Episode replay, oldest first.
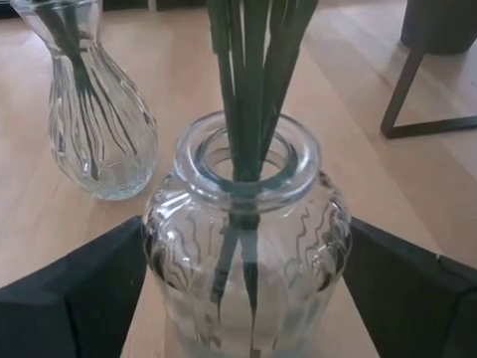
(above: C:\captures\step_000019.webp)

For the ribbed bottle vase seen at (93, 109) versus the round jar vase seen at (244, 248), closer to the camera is the round jar vase.
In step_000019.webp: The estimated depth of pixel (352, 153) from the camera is 23cm.
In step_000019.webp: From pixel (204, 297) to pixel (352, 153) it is 17cm.
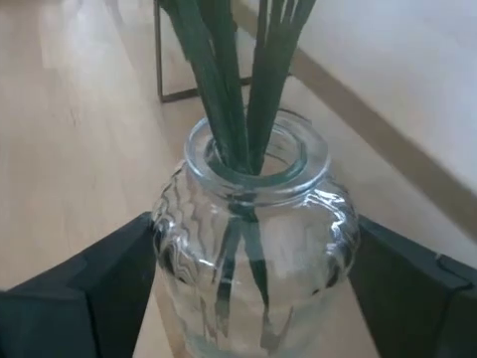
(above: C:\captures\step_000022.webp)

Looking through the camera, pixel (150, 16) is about 45cm away.
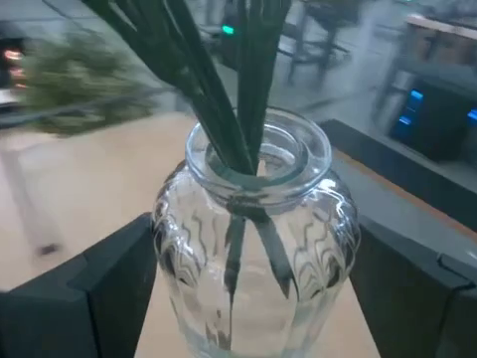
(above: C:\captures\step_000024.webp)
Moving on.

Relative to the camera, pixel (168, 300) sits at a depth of 36cm.
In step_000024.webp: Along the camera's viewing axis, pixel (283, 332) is 9cm out.
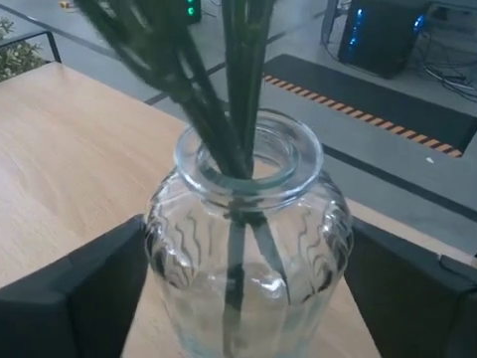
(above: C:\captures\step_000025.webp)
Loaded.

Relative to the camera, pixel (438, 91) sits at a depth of 236cm.
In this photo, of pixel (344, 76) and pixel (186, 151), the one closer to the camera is pixel (186, 151).
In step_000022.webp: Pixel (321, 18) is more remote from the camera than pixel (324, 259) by 7cm.
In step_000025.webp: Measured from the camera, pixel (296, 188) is 8cm away.
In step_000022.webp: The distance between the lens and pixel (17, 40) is 37cm.
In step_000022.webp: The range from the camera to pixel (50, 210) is 23cm.
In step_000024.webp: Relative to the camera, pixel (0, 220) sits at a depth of 40cm.
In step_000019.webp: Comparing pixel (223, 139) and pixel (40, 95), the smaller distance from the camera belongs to pixel (223, 139).
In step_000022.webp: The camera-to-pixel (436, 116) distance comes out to 11cm.
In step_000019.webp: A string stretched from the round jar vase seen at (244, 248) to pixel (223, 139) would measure 3cm.
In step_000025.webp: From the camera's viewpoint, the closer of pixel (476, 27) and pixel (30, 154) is pixel (30, 154).
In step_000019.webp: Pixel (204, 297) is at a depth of 9cm.
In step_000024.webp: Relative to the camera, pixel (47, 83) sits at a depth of 38cm.
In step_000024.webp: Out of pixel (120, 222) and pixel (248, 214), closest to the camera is pixel (248, 214).
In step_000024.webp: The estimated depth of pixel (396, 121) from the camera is 274cm.
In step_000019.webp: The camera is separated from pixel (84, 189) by 19cm.
